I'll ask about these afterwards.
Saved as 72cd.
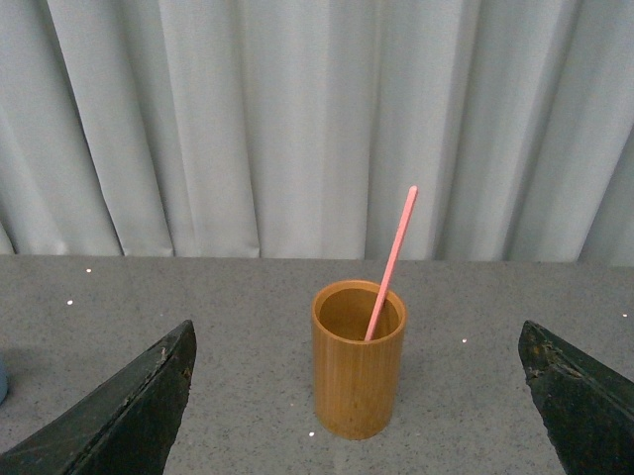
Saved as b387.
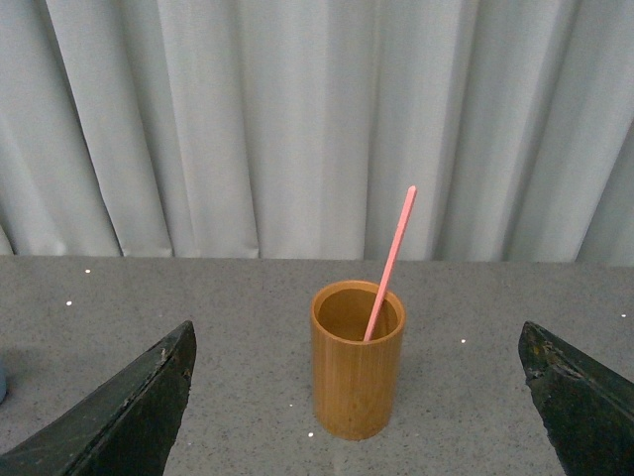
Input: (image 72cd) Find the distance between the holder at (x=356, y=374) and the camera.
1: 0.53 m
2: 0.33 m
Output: 2
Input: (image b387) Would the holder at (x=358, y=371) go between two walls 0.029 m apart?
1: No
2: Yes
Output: 1
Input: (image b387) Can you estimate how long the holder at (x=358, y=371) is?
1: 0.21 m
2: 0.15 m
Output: 2
